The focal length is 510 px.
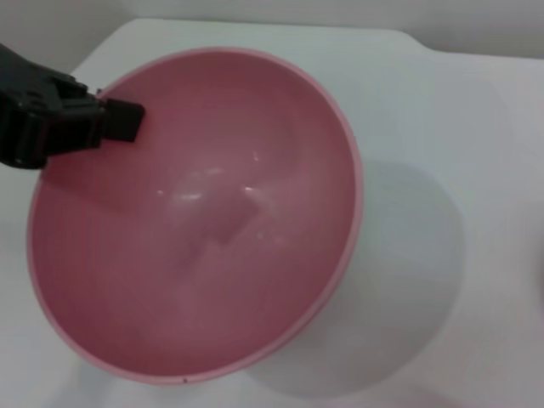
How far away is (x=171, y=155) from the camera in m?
0.34

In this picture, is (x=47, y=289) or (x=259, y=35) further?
(x=259, y=35)

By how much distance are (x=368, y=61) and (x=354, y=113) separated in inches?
2.48

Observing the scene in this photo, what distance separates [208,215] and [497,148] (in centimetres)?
18.7

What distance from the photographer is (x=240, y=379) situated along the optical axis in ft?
0.94

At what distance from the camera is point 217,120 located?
325 mm

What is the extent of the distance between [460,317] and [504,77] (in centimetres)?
18.6

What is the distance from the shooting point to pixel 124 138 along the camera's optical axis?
0.31m

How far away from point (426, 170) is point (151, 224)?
180 mm

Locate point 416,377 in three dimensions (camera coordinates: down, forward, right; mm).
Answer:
(83, 251, 67)

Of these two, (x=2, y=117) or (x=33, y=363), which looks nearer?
(x=2, y=117)

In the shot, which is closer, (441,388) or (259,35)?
(441,388)

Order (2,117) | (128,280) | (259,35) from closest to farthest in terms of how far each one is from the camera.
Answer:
(2,117), (128,280), (259,35)

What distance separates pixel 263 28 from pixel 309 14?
63 millimetres

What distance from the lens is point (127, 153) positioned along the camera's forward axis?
1.058ft

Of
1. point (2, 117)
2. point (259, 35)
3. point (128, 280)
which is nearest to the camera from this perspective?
point (2, 117)

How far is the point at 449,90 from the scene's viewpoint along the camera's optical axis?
37.1 centimetres

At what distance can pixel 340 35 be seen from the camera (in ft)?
1.54

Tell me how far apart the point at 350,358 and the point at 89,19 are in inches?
24.47

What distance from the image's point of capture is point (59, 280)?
0.28 m

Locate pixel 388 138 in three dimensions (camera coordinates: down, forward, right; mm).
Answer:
(-47, 363, 78)

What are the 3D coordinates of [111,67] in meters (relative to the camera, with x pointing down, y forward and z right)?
(-0.161, 0.605, -0.194)

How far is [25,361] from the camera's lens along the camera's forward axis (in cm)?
35.7
